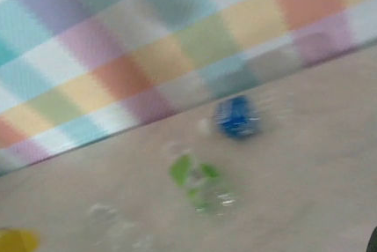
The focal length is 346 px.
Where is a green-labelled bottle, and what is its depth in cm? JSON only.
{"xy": [199, 181], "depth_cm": 49.6}
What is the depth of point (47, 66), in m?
0.628
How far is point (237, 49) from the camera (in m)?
0.591
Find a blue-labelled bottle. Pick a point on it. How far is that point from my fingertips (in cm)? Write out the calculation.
Where the fingertips would meet: at (196, 246), depth: about 9.3 cm
Blue-labelled bottle: at (235, 117), depth: about 53.7 cm
Forward = object depth - fingertip depth = 53.7 - 9.3 = 44.4 cm
Right of the fingertips: about 6.7 cm
Down from the fingertips: about -3.2 cm
Total distance = sqrt(forward^2 + right^2 + down^2) = sqrt(44.4^2 + 6.7^2 + (-3.2)^2) = 45.0 cm
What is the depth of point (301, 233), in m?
0.441
